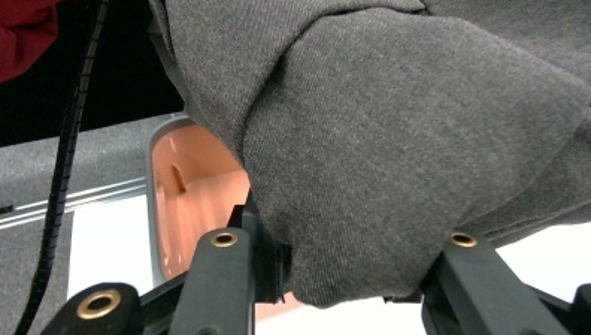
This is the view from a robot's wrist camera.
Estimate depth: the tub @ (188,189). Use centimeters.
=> About 35.6 cm from the camera.
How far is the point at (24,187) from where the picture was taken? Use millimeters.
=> Its depth is about 1174 mm.
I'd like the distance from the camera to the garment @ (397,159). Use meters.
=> 0.066 m or so.
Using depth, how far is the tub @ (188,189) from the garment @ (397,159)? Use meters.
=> Roughly 0.322 m in a straight line.
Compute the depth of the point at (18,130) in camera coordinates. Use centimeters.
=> Approximately 114.7 cm.
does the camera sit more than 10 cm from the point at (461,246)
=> No.
